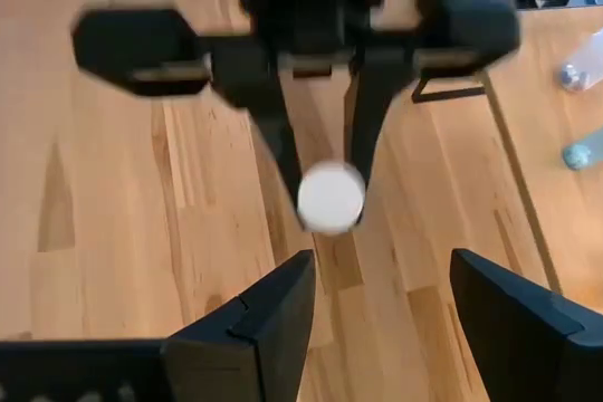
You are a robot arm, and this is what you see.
- Can the hand, opened 4.6 cm, get around the white cap seen at (331, 191)? Answer yes or no.
- yes
- The white cap seen at (331, 191) is how far from the camera?
- around 14.3 cm
